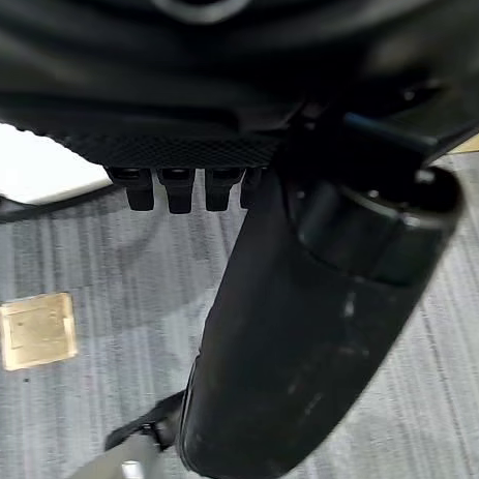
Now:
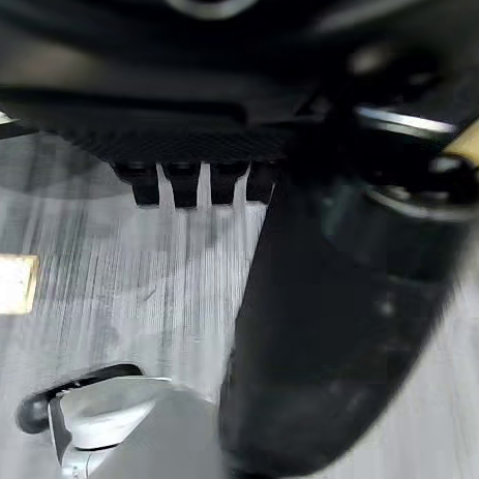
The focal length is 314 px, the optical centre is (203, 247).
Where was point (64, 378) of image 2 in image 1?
[132, 418]
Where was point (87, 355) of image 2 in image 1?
[151, 388]
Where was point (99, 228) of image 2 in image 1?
[127, 245]
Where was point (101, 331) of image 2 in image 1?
[160, 359]
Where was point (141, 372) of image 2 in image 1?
hidden
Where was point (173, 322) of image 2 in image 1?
hidden
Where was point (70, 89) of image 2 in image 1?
on the gripper
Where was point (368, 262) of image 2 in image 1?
on the gripper
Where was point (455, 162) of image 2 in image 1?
on the gripper
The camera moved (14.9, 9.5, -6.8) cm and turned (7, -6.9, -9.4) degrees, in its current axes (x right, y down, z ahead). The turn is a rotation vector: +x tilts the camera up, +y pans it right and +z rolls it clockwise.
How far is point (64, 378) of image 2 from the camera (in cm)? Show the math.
Match in image 1: (132, 418)
Lens distortion: small
Without the rotation = (132, 418) rotated by (-7, 6.9, 9.4) degrees = (136, 454)
Shift in y = 454 − 378 = 76 px
Pixels from centre = 454 − 247 = 207 px
Depth = (focal length × move down − pixels from centre × move ahead) ÷ shift = (314 × 9.5 − 207 × (-6.8)) ÷ 76 = (2983 − (-1407.6)) ÷ 76 = 4390.6 ÷ 76 = 57.8 cm
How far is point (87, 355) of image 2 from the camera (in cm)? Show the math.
Match in image 1: (151, 388)
Lens distortion: small
Without the rotation = (151, 388) rotated by (-7, 6.9, 9.4) degrees = (161, 426)
Shift in x = 161 − 87 = 74 px
Pixels from centre = 161 − 203 = -42 px
Depth = (focal length × move right − pixels from centre × move ahead) ÷ shift = (314 × 14.9 − (-42) × (-6.8)) ÷ 74 = (4678.6 − 285.6) ÷ 74 = 4393 ÷ 74 = 59.4 cm
